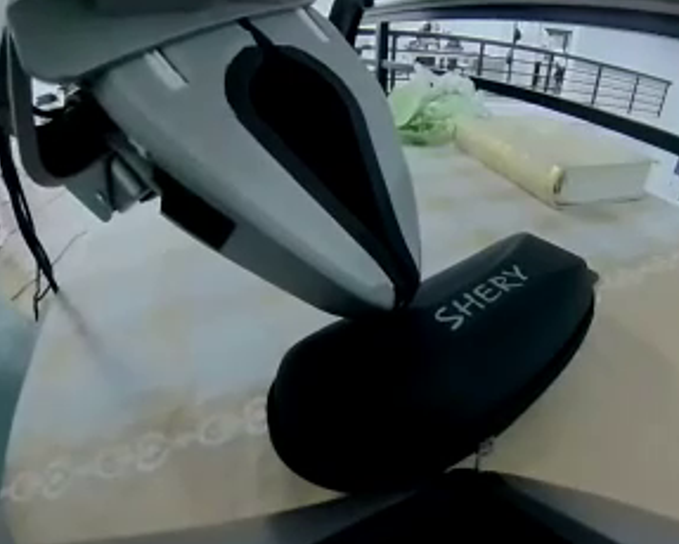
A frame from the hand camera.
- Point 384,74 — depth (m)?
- 1.33 m.
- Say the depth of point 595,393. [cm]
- 13 cm.
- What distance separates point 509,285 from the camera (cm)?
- 13 cm.
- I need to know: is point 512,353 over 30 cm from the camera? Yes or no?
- No.
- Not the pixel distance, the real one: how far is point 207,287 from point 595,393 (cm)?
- 23 cm.
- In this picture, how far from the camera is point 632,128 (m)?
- 0.44 m.
